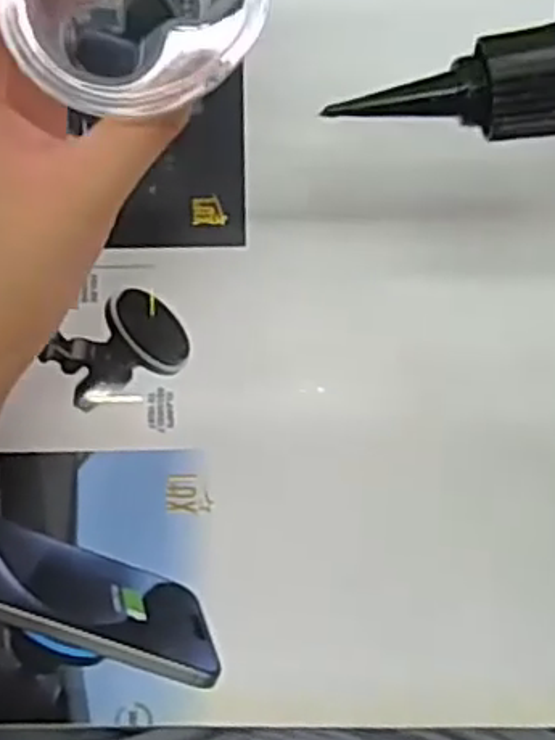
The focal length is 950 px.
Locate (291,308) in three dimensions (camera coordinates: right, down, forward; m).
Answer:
(0.005, -0.024, 0.358)

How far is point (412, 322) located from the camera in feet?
1.169

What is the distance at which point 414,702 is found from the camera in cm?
34.8

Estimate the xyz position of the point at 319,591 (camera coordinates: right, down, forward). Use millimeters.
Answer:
(14, 79, 355)

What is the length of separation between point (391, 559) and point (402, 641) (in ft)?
0.093

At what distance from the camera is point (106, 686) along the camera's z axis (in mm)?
349

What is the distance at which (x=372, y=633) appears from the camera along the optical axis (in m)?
0.352

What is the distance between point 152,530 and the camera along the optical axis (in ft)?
1.159

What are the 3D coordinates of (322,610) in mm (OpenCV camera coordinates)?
(15, 86, 354)

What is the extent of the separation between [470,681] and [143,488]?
134 millimetres

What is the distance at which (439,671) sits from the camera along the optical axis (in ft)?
1.144

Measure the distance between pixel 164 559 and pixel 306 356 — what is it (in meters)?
0.091

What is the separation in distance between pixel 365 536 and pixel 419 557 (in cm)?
2.0

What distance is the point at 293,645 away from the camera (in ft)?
1.158

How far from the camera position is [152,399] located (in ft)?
1.166

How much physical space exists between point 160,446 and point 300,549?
0.210 ft

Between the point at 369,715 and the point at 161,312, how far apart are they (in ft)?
0.531

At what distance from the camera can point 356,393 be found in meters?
0.357
